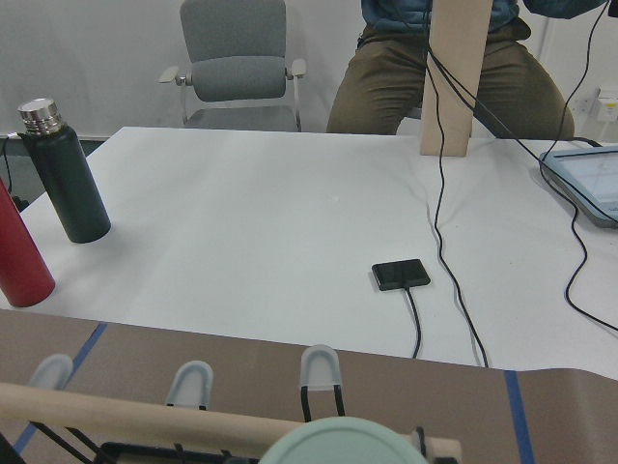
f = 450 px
[INFO] which farther the spot at <101, 103> or the spot at <350, 337>: the spot at <101, 103>
[INFO] line length the spot at <292, 416> to the spot at <195, 442>: 204 mm
[INFO] the spot at <498, 95> to the spot at <101, 103> straight line: 2104 mm
[INFO] the spot at <247, 283>/the spot at <296, 197> farther from lens: the spot at <296, 197>
[INFO] camera depth of the spot at <195, 442>: 186 mm
